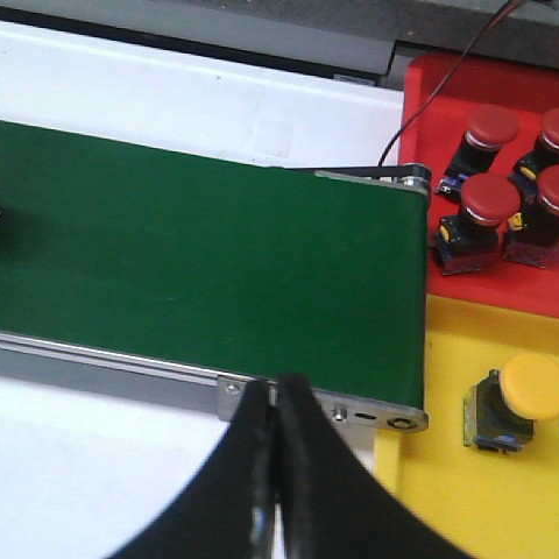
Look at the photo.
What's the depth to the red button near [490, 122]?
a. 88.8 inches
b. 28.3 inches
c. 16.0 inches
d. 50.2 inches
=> c
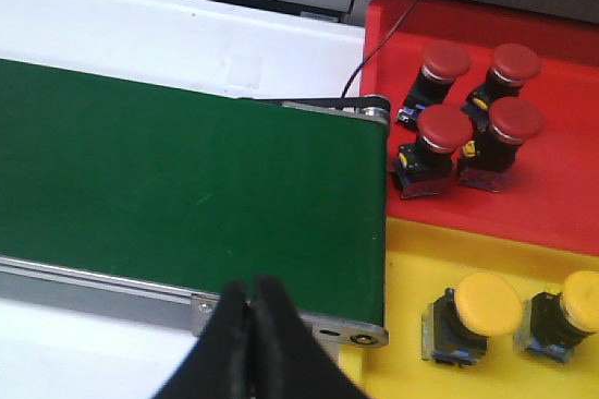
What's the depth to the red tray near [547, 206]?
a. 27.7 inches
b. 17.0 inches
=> b
